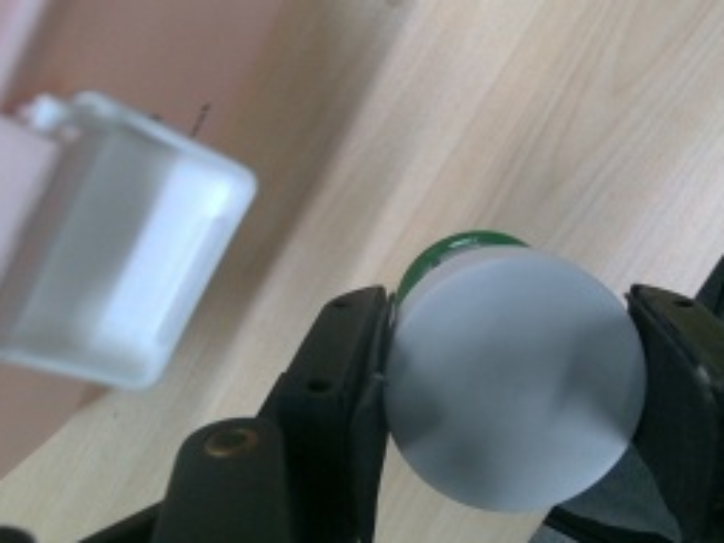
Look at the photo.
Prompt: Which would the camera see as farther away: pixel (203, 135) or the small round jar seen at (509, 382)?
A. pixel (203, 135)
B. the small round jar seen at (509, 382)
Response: A.

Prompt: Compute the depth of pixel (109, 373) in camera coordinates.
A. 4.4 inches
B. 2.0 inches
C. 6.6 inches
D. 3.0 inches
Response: A.

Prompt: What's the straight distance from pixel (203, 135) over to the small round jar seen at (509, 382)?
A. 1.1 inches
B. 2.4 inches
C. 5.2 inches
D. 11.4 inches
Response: C.

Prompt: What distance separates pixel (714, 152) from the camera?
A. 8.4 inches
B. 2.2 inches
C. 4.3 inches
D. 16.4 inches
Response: A.

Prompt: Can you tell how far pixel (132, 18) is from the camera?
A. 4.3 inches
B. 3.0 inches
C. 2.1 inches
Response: A.

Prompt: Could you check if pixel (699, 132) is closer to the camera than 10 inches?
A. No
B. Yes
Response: B.

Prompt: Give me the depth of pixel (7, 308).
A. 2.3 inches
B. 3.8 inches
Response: B.

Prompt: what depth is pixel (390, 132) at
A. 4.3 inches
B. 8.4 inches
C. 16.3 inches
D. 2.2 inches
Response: B.

